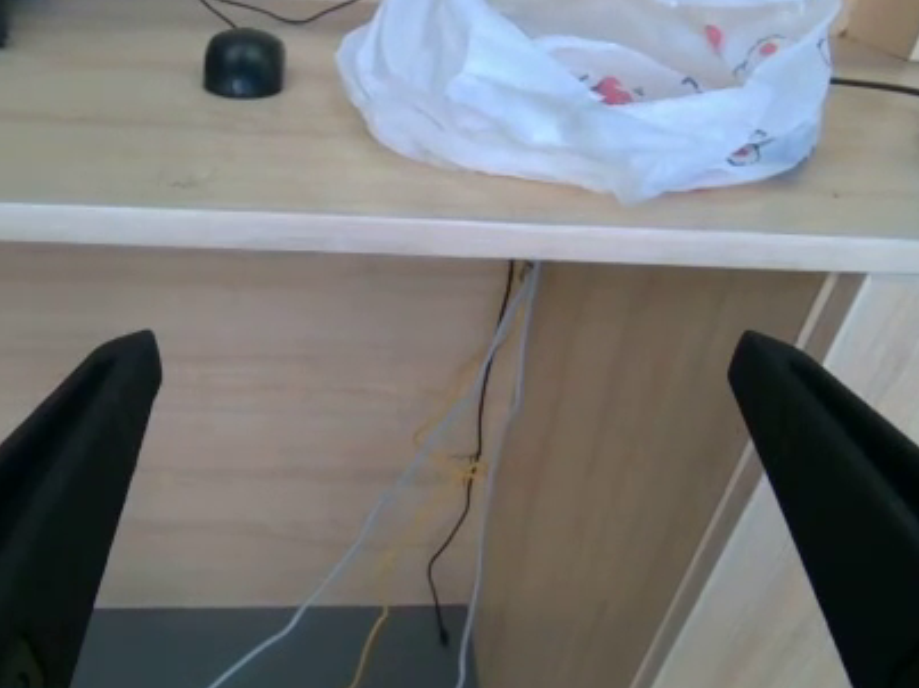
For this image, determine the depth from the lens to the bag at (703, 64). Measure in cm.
About 55.5 centimeters

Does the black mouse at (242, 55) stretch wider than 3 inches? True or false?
False

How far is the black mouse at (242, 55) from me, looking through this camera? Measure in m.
About 0.490 meters

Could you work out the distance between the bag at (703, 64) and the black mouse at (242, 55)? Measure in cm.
About 33.5 centimeters

